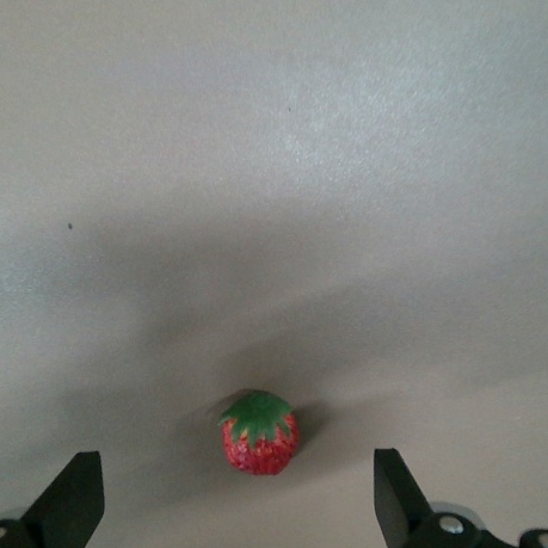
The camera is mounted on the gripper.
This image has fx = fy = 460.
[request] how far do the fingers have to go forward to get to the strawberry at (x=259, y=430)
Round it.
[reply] Around 2cm
